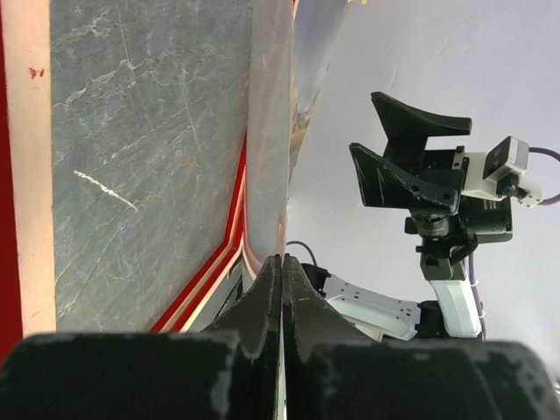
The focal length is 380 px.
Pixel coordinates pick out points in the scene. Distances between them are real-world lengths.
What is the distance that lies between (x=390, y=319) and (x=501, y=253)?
44.3cm

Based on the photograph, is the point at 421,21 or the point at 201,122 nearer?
the point at 201,122

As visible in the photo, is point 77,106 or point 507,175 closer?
point 77,106

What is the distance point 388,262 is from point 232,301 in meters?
0.544

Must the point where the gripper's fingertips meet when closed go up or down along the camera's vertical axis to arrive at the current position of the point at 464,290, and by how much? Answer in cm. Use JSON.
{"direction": "down", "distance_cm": 10.3}

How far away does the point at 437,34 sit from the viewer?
79.8 cm

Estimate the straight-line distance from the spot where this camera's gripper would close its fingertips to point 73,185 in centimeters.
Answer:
10.2

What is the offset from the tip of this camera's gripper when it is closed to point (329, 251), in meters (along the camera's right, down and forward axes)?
(0.140, 0.100, 0.934)

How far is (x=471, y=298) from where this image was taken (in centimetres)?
58.6

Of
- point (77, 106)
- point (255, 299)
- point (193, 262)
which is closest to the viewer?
point (255, 299)

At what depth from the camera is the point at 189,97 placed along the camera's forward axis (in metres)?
0.257

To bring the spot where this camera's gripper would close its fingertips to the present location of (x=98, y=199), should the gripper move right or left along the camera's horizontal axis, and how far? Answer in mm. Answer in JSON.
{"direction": "left", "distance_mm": 93}

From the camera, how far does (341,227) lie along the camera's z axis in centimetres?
104.2

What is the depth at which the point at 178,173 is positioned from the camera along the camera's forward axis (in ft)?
0.917

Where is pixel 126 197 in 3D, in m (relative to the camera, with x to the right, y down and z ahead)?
(-0.089, -0.007, 0.220)

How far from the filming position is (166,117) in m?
0.235

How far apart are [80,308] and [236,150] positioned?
0.786 feet

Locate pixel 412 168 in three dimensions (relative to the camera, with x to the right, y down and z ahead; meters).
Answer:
(0.158, -0.050, 0.450)

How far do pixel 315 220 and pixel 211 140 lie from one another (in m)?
0.751

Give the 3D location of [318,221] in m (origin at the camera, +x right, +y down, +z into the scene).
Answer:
(0.108, 0.033, 1.051)

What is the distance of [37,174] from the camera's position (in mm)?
136

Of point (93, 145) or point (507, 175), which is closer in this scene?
point (93, 145)

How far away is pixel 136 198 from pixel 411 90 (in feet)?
2.552

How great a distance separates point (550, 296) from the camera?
96.3cm

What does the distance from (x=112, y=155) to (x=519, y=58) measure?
2.872ft

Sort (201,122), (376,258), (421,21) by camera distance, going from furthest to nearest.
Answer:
1. (376,258)
2. (421,21)
3. (201,122)

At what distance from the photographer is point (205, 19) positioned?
244 mm
